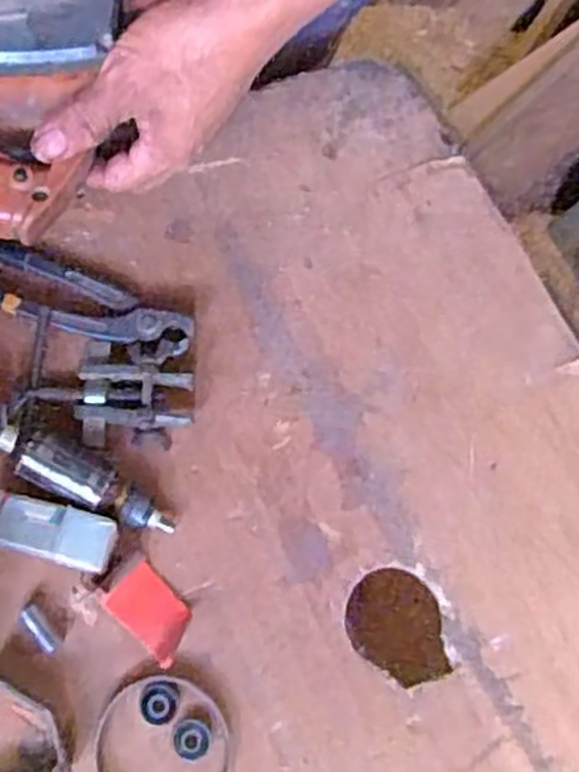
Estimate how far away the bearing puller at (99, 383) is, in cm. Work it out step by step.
Edge pixels: (6, 408), (191, 410)
Physical size ≈ 10.9 cm
Size in the image = sqrt((191 - 6)^2 + (410 - 408)^2) = 185 px
Focal length ≈ 850 px
Depth = focal length * physical size / size in the image = 850 * 10.9 / 185 = 50.1 cm
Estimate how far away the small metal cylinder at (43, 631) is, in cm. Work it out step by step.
Edge pixels: (24, 606), (55, 652)
Physical size ≈ 3.1 cm
Size in the image = sqrt((55 - 24)^2 + (652 - 606)^2) = 55 px
Depth = focal length * physical size / size in the image = 850 * 3.1 / 55 = 47.9 cm
